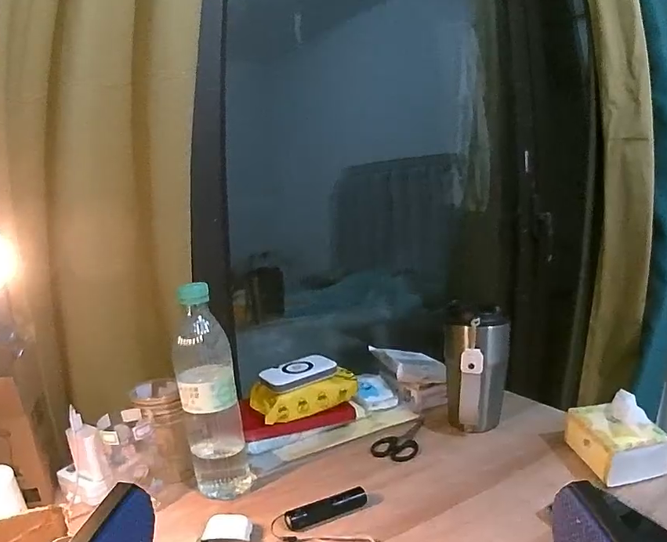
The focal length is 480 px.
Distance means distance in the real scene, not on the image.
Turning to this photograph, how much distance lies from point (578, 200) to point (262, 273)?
824 millimetres

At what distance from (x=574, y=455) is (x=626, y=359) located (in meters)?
0.640

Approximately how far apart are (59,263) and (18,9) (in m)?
0.333

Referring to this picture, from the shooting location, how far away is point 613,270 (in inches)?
40.97

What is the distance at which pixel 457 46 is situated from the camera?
1107mm

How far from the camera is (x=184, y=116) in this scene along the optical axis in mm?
564

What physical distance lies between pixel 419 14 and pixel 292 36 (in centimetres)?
38.7

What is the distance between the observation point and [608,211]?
3.427 feet

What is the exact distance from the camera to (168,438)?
1.630 ft

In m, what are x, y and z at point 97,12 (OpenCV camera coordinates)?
(-0.296, -0.338, 0.496)

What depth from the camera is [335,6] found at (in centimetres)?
85.8

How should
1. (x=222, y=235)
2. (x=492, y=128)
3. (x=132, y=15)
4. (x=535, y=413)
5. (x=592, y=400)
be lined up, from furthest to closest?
(x=492, y=128) > (x=592, y=400) > (x=222, y=235) > (x=535, y=413) > (x=132, y=15)

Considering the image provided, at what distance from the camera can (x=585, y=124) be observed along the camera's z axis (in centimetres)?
109.5

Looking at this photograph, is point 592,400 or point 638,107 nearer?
point 638,107

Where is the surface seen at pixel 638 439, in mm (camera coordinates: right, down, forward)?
(329, 170, 420)

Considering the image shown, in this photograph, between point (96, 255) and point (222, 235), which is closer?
point (96, 255)

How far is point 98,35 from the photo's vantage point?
0.505m

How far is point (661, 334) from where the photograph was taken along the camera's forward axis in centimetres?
92.0

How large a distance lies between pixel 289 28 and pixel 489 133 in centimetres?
63.7

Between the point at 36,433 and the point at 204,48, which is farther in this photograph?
the point at 204,48

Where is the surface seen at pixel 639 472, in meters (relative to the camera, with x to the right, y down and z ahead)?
(0.336, 0.209, 0.414)

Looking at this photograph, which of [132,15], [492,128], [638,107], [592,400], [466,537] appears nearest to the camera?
[466,537]
